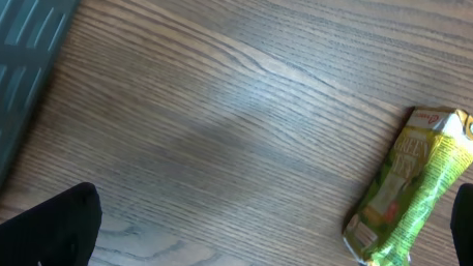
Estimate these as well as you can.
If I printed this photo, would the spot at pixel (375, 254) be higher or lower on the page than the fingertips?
The spot at pixel (375, 254) is lower in the photo.
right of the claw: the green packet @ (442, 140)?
yep
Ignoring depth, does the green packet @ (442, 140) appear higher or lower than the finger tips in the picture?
The green packet @ (442, 140) is higher in the picture.
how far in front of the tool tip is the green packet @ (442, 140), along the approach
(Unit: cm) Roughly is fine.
13 cm or so.
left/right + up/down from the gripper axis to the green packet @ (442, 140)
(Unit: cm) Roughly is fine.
Shift 12 cm to the right and 7 cm down.
